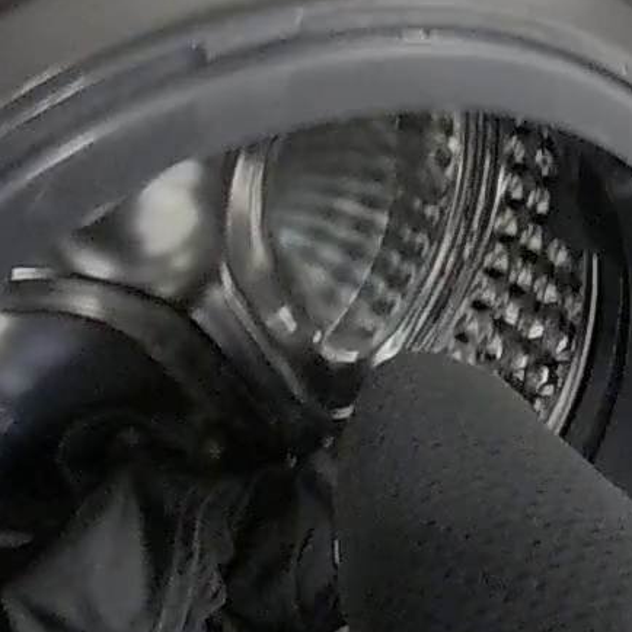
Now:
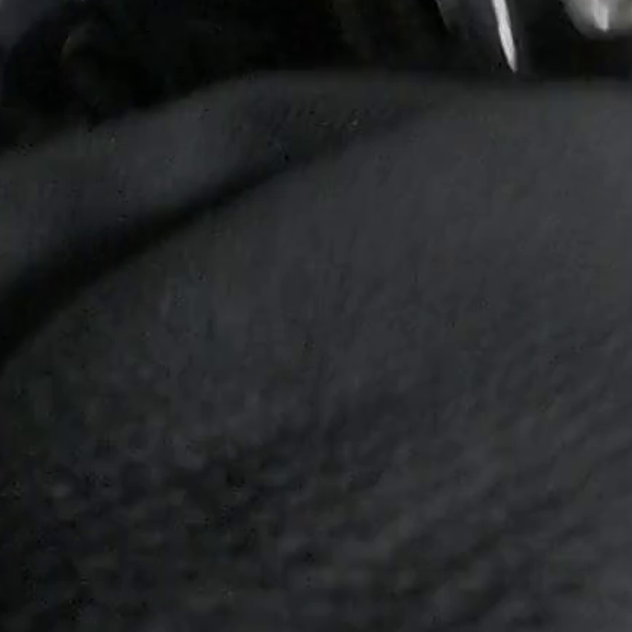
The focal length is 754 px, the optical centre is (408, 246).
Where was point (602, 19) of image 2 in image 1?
[345, 357]
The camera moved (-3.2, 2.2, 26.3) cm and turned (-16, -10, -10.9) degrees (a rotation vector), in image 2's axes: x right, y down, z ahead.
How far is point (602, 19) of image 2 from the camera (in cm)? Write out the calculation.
In image 1: (345, 357)
Lens distortion: too large to triangulate
Depth ~ 31.6 cm
